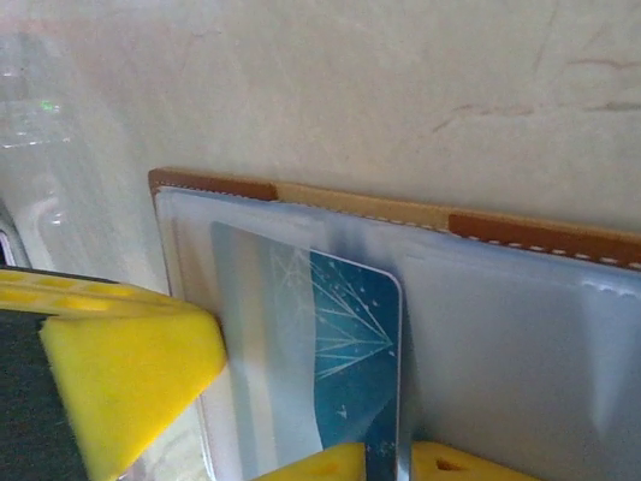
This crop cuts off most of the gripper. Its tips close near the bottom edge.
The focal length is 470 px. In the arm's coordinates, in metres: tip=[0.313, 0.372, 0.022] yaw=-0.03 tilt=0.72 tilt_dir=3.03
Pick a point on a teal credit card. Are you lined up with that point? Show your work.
Teal credit card: at (355, 349)
Spot straight below the gripper: (387, 467)
Offset right in the image ≈ -0.010 m
Offset up in the image ≈ 0.023 m
Image right, in the arm's axes = (cos(yaw), sin(yaw)) = (cos(-0.03), sin(-0.03)) = (1.000, -0.030)
Image up, in the arm's axes = (-sin(yaw), cos(yaw)) = (0.030, 1.000)
Move = offset right * image right + offset up * image up = -0.010 * (1.000, -0.030) + 0.023 * (0.030, 1.000) = (-0.009, 0.023) m
Goal = tip + move = (0.313, 0.372) + (-0.009, 0.023) = (0.304, 0.395) m
Distance to move = sqrt((-0.009)^2 + 0.023^2) = 0.025 m
Lined up (within 0.02 m)? 0.025 >= 0.02, so no
